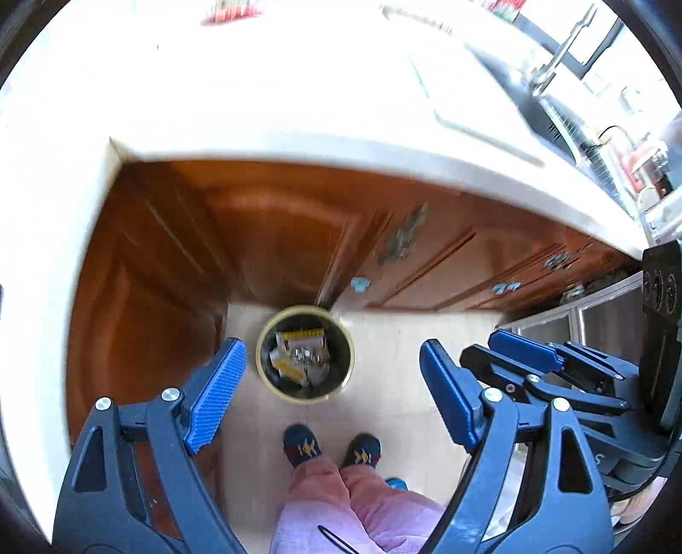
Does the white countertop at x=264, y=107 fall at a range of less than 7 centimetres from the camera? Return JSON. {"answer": false}
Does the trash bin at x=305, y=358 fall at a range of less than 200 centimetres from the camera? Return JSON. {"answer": true}
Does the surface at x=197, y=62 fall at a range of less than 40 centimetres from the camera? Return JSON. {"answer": true}
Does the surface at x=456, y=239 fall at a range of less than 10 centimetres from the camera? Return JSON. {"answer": false}
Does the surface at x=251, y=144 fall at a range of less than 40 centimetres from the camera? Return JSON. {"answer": true}
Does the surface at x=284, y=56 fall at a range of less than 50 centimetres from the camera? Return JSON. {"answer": true}
